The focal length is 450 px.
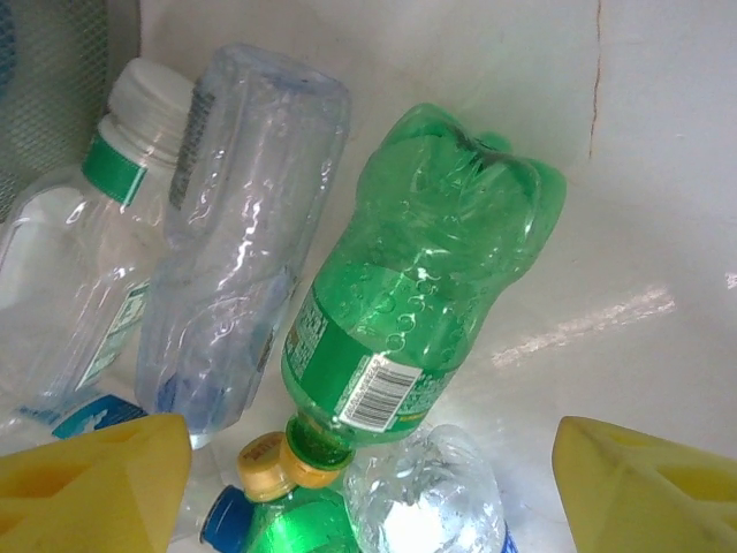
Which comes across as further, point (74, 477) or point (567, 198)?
point (567, 198)

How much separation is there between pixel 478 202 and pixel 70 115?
0.161 m

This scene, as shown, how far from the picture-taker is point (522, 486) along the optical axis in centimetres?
21.3

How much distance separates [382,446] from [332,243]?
9.0 centimetres

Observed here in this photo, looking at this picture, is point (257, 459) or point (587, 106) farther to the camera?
point (257, 459)

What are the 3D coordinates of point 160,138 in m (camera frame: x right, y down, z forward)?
(-0.076, -0.051, 0.167)

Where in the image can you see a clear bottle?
(248, 229)

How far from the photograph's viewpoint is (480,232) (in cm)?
12.3

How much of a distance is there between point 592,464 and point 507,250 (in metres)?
0.063

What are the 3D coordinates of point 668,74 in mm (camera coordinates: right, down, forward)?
(96, -64, 142)

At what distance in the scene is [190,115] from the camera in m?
0.147

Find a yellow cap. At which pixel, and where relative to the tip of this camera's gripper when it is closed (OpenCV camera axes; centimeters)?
[261, 463], offset (-4.9, 5.2, 11.3)

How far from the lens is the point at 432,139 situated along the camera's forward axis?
0.128 metres

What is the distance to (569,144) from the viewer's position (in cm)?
15.7

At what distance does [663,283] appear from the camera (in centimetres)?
16.3

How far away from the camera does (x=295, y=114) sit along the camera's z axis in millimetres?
143

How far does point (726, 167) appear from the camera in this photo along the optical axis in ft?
0.478

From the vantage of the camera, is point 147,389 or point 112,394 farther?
point 112,394

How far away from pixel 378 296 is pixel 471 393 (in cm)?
9.2
